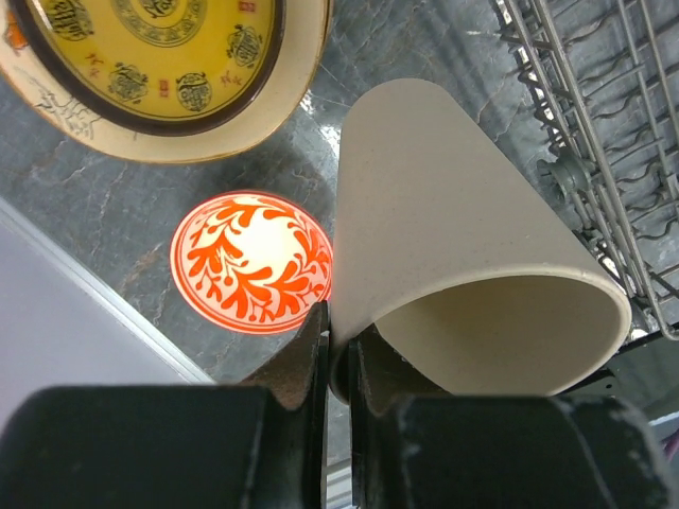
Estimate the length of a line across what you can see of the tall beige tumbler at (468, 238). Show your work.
True span ≈ 7.1 cm
Endpoints: (336, 230), (581, 246)
Span in pixels = √((581 − 336)² + (246 − 230)²) = 246 px
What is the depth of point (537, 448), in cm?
3.1
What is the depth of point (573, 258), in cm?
9.7
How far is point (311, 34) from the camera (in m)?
0.236
